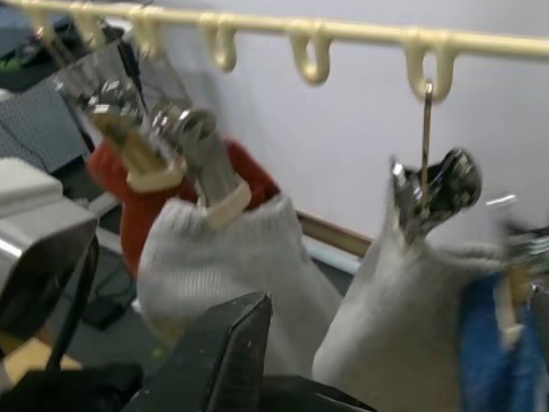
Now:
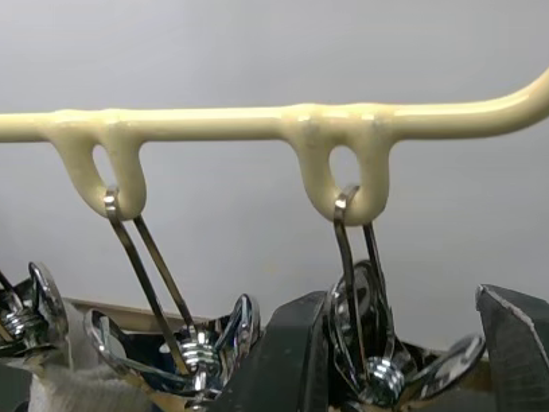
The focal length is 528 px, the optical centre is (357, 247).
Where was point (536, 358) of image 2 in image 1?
on the gripper
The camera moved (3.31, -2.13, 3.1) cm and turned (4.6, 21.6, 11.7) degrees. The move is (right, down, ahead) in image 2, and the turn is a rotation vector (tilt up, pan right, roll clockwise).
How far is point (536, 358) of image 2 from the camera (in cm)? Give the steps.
Match in image 1: it moves with the camera, so can't triangulate
Estimated depth ≈ 7.6 cm
